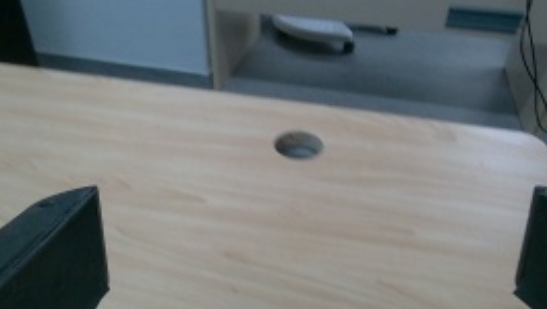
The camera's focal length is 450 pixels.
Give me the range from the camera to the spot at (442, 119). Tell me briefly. Approximately 1.62 m.
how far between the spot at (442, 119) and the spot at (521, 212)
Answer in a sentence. I get 1.31 m.
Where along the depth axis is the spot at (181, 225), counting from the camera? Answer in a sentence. That's 0.36 m.
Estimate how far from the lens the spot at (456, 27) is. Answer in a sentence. The depth is 1.41 m.
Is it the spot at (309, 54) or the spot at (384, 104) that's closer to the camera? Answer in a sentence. The nearer one is the spot at (384, 104).
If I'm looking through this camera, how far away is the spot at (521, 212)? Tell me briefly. Roughly 0.38 m.
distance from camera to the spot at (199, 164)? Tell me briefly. 0.43 m, roughly.
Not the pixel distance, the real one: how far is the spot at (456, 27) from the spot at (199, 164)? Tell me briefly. Close to 1.24 m.
